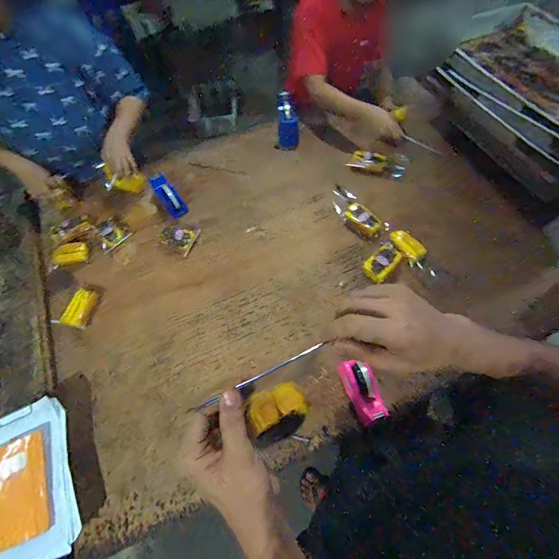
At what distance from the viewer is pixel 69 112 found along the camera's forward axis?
1.059m

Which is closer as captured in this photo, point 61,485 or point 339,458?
point 339,458

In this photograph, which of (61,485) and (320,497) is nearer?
(320,497)

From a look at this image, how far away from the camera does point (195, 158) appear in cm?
122.3

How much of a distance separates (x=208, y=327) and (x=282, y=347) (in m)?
0.254

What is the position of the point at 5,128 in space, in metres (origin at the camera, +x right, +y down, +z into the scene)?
(-0.859, -0.473, 1.007)

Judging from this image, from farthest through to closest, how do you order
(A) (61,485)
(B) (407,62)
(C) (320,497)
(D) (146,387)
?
(B) (407,62) → (D) (146,387) → (A) (61,485) → (C) (320,497)

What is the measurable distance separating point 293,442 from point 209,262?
837mm

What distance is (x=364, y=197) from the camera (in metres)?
1.298

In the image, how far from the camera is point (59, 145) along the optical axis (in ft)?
3.557

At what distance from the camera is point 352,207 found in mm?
1097

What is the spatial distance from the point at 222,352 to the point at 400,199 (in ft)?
2.855

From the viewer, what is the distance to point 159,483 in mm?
812

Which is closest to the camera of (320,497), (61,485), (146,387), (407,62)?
(320,497)

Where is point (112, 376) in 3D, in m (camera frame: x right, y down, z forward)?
(-0.480, 0.280, 0.925)

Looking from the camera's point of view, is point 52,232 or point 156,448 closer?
point 156,448

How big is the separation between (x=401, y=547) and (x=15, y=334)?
1.086m

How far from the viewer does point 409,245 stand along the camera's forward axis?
39.71 inches

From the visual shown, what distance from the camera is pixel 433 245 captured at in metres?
1.219

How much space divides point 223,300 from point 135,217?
431 millimetres

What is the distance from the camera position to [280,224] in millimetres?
1186

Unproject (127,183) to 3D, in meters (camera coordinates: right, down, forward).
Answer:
(-0.526, -0.333, 1.110)

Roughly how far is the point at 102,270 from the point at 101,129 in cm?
49.4
